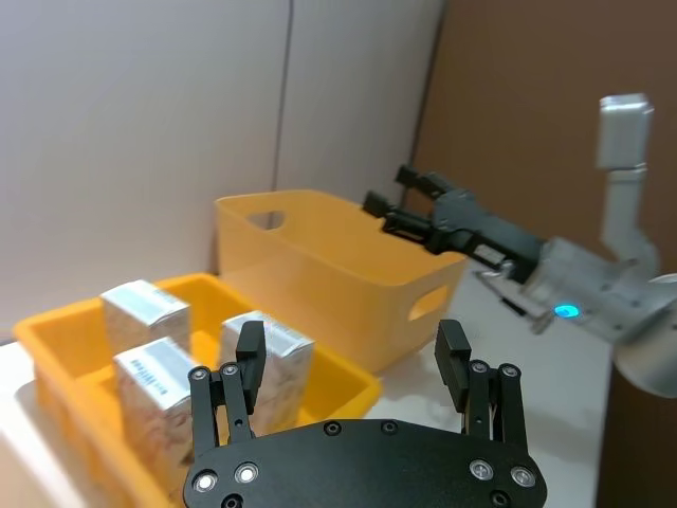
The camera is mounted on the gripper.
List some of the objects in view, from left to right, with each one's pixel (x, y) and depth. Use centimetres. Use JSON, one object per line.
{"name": "yellow plastic bin", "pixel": [75, 384], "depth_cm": 27.3}
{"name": "white cardboard box", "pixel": [136, 312], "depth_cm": 30.7}
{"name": "white cardboard box", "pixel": [152, 382], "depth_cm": 24.4}
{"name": "white cardboard box", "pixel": [289, 352], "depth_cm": 28.8}
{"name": "yellow plastic bin", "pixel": [325, 267], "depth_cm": 41.8}

